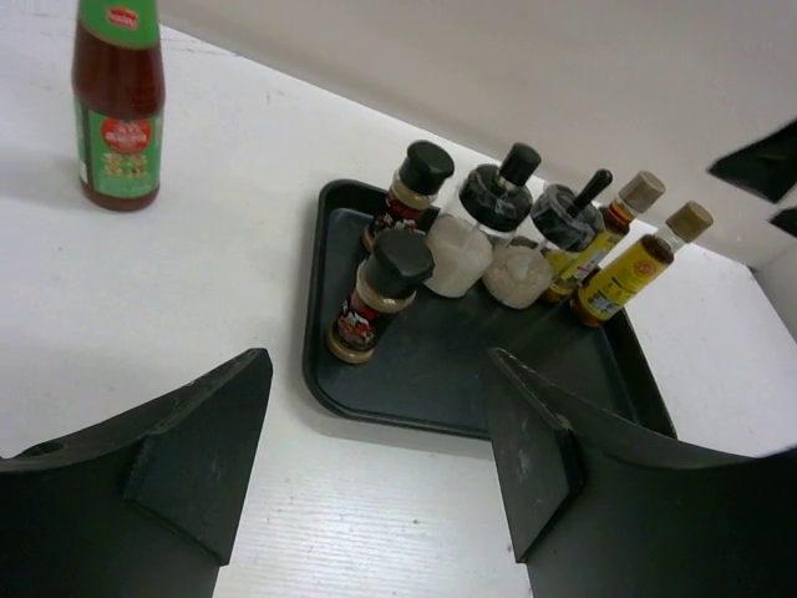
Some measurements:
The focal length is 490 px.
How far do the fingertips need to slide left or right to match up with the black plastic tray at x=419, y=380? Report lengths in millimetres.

28 mm right.

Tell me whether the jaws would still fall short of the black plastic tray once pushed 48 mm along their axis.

Yes.

